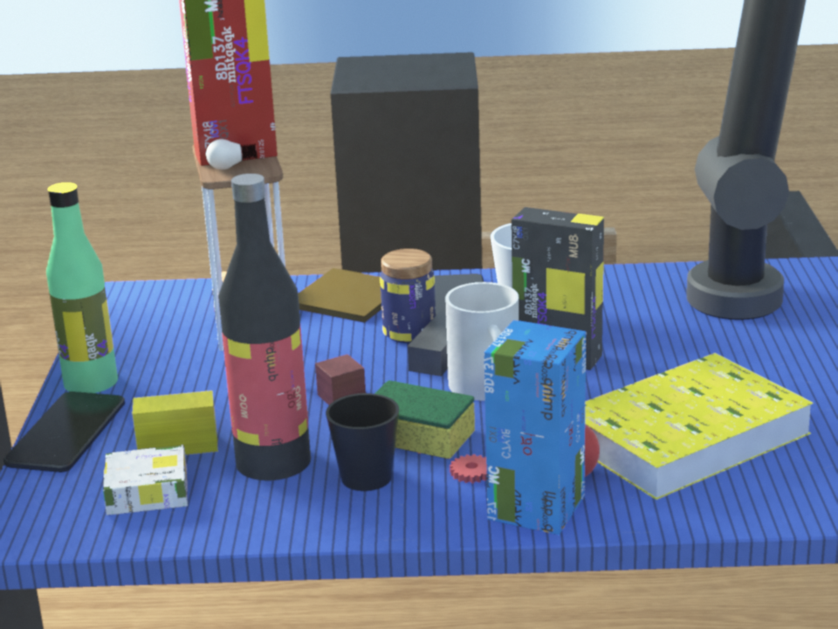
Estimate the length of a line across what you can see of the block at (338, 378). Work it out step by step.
Real size ≈ 5.4 cm
Endpoints: (317, 385), (364, 371)
Size in the image = √((364 - 317)² + (385 - 371)²) = 49 px
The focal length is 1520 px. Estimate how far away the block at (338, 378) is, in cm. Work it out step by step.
Depth = focal length × real size / size in the image = 1520 × 5.4 / 49 = 167.5 cm
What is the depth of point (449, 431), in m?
1.503
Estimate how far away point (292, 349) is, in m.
1.451
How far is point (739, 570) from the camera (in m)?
2.824
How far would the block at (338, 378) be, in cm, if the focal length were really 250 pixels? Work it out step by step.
Depth = focal length × real size / size in the image = 250 × 5.4 / 49 = 27.6 cm
